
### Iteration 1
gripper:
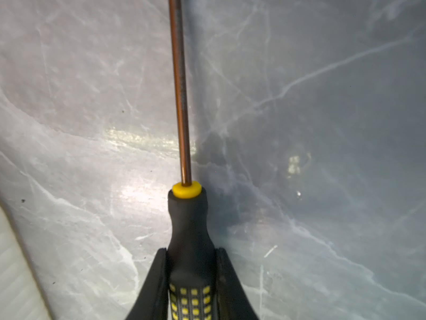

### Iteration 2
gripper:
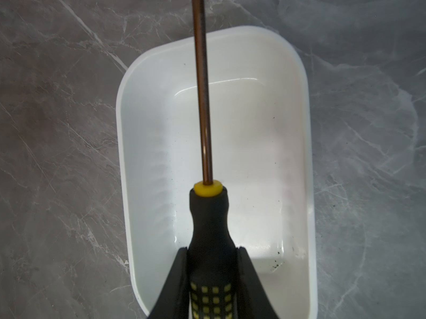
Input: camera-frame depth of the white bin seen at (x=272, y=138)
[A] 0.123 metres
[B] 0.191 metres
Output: B
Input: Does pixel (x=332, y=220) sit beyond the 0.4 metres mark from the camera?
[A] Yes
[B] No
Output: B
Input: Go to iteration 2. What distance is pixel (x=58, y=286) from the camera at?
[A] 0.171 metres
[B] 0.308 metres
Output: B
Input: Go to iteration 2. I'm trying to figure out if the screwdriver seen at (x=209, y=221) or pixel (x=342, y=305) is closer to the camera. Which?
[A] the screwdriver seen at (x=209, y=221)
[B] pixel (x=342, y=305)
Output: A
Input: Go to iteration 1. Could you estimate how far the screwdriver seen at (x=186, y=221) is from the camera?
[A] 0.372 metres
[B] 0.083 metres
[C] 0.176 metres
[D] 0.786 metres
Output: B
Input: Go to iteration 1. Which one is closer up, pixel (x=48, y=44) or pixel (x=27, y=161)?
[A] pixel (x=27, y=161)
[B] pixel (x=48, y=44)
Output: B
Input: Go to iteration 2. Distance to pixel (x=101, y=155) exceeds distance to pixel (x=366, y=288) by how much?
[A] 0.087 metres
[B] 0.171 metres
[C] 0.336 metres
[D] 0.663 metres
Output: A
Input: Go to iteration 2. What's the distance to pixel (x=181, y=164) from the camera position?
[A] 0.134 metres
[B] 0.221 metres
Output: B
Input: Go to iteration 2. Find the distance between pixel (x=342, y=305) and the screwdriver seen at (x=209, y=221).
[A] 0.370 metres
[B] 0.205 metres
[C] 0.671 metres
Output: B
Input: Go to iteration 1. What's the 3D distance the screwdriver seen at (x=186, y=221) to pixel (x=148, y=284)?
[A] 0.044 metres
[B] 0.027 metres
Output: B
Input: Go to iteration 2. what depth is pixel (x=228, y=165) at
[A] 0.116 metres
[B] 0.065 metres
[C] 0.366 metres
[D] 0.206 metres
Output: D
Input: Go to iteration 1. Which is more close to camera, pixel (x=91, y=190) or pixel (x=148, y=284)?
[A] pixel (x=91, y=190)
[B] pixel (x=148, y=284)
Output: B
